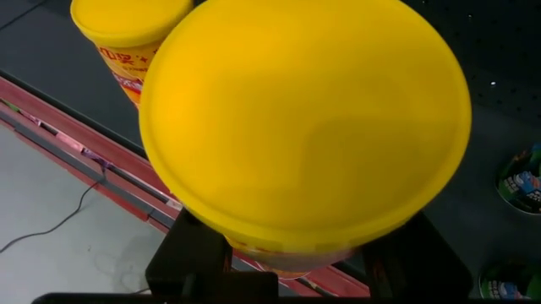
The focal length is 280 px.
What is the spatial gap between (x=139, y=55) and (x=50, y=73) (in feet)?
1.243

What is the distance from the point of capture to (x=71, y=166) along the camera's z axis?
1274mm

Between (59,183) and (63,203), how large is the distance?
10.9 cm

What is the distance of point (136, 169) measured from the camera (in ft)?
1.133

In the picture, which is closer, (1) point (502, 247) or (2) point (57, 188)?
(1) point (502, 247)

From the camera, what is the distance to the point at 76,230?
121.7cm

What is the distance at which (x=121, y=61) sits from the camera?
0.501ft

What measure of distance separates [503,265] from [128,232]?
1.262m

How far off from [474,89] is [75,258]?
1454 millimetres

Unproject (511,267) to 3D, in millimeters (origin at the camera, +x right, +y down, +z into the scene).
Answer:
(242, 114, 277)

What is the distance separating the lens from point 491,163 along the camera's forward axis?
0.339 metres

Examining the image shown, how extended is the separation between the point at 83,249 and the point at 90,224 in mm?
106

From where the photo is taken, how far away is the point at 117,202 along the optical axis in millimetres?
1188

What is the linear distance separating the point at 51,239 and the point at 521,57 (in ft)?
5.257

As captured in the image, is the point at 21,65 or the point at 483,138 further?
the point at 21,65

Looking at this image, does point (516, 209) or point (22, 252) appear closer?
point (516, 209)

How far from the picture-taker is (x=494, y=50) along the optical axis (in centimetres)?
33.0

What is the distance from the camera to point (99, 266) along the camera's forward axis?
114.8 centimetres

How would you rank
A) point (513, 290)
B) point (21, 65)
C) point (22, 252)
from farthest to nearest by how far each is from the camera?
point (22, 252) > point (21, 65) > point (513, 290)

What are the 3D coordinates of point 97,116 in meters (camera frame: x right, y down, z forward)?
(-0.230, -0.049, 0.372)

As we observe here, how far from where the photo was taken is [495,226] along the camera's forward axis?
30.1 cm

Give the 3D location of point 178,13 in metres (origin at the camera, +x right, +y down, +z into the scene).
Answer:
(-0.044, -0.068, 0.135)

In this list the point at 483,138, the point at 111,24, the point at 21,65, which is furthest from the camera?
the point at 21,65
